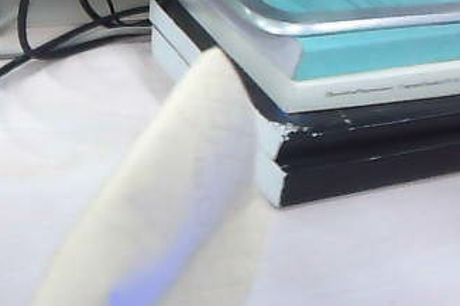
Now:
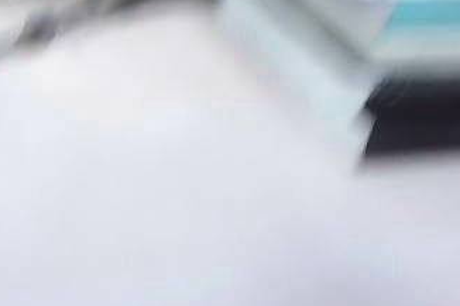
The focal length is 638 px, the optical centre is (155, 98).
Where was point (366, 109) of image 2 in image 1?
[282, 153]
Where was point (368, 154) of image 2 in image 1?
[288, 195]
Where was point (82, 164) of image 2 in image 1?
[8, 232]
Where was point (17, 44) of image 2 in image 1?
out of view
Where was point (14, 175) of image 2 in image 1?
out of view
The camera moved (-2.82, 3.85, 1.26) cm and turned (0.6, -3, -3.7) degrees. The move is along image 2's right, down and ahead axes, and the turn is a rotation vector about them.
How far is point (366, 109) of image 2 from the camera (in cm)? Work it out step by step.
In image 1: (282, 153)
Lens distortion: small
Without the rotation = (282, 153) rotated by (-0.6, 3, 3.7) degrees = (313, 170)
Disparity in y = 170 - 109 = 61 px
Pixels from centre = 170 - 98 = 72 px
Depth = (focal length * move down - pixels from centre * move ahead) / disparity = (638 * 3.85 - 72 * 1.26) / 61 = (2456.3 - 90.72) / 61 = 2365.58 / 61 = 38.8 cm
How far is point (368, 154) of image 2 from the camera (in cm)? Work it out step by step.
In image 1: (288, 195)
Lens distortion: small
Without the rotation = (288, 195) rotated by (-0.6, 3, 3.7) degrees = (317, 213)
Disparity in y = 213 - 154 = 59 px
Pixels from centre = 213 - 98 = 115 px
Depth = (focal length * move down - pixels from centre * move ahead) / disparity = (638 * 3.85 - 115 * 1.26) / 59 = (2456.3 - 144.9) / 59 = 2311.4 / 59 = 39.2 cm
